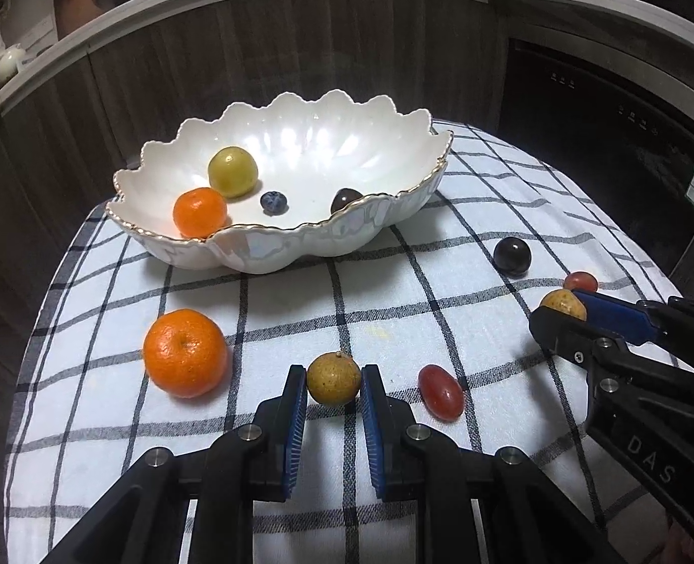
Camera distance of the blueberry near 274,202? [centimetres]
23.8 cm

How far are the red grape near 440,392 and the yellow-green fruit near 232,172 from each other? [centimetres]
23.4 cm

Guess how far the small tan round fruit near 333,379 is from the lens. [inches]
4.2 in

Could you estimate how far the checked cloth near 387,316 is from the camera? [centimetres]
18.1 cm

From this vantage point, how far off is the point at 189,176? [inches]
11.0 in

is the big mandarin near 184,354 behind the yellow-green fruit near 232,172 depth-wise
Nope

